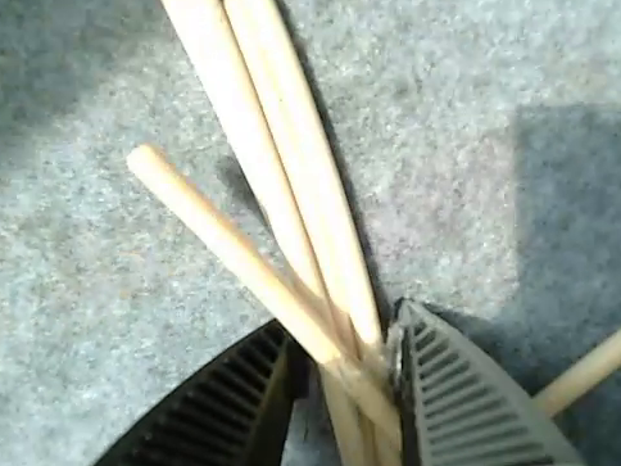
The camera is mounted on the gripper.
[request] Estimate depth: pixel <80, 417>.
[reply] 0.160 m
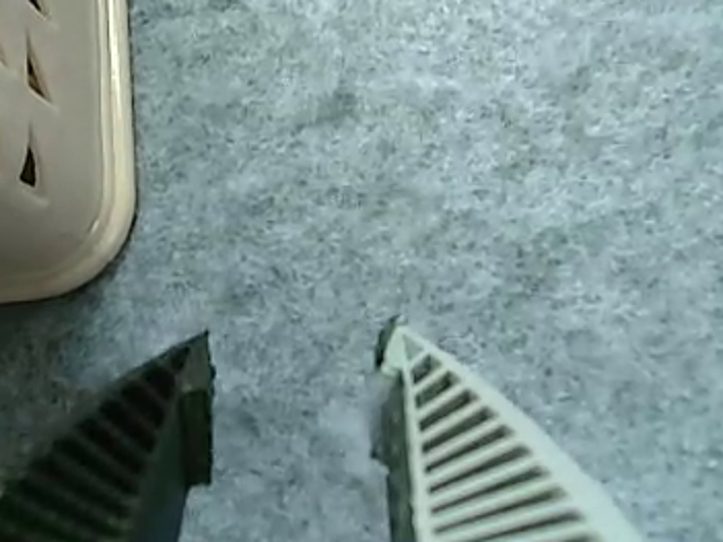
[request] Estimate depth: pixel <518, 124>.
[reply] 0.167 m
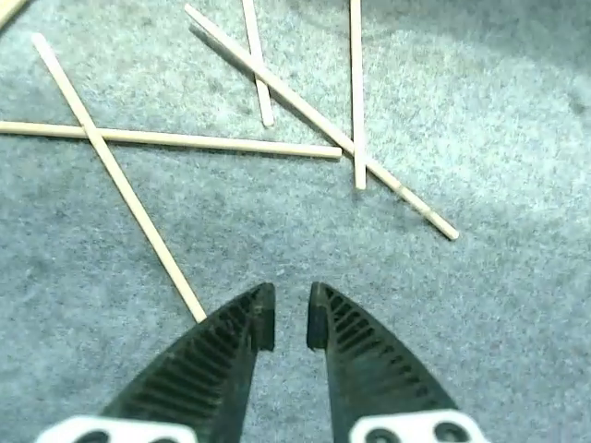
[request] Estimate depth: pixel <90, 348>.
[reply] 0.212 m
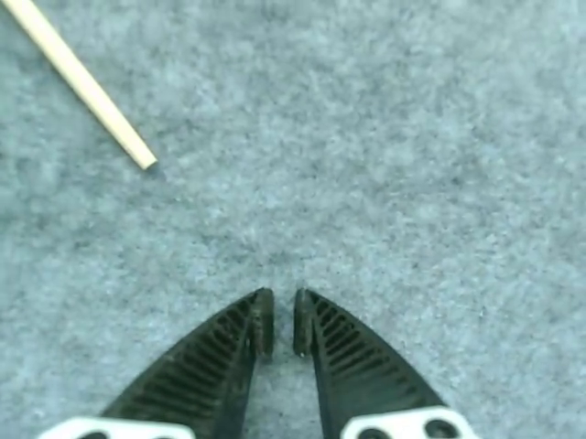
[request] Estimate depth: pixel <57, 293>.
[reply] 0.112 m
